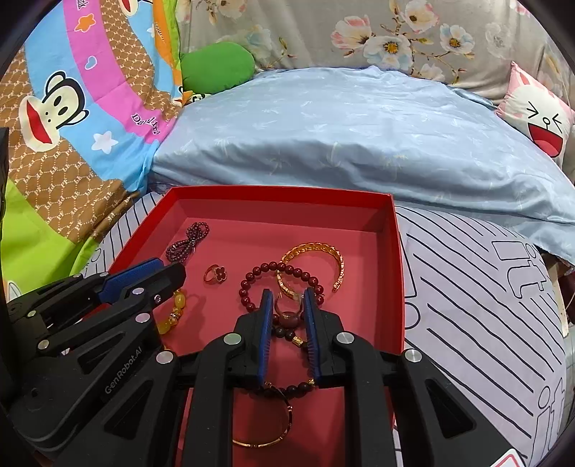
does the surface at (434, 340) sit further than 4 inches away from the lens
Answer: yep
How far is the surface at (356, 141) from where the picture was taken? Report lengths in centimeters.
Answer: Approximately 28.1 centimeters.
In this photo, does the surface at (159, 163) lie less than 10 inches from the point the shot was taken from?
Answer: nope
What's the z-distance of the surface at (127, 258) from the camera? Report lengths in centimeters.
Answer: 17.9 centimeters.
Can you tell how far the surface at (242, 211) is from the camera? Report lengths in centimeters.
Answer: 23.3 centimeters from the camera.
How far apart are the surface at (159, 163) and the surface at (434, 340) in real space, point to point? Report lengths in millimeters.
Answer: It's about 495 millimeters.
